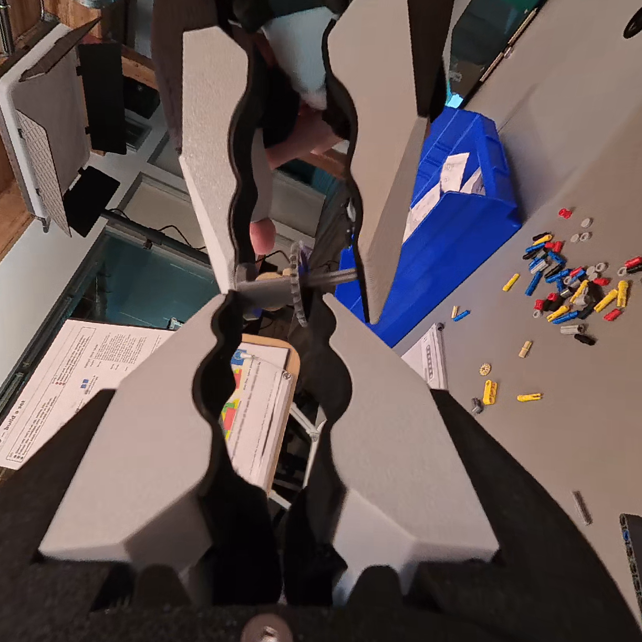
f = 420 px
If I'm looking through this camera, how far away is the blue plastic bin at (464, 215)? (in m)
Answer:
Seen from the camera, the blue plastic bin at (464, 215) lies at a depth of 0.491 m.
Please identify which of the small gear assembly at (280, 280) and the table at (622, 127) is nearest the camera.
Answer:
In the depth comparison of the small gear assembly at (280, 280) and the table at (622, 127), the closer one is the small gear assembly.
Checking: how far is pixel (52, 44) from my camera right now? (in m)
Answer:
Measured from the camera, pixel (52, 44) is 0.655 m away.
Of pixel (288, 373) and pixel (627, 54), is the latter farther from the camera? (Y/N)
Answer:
N
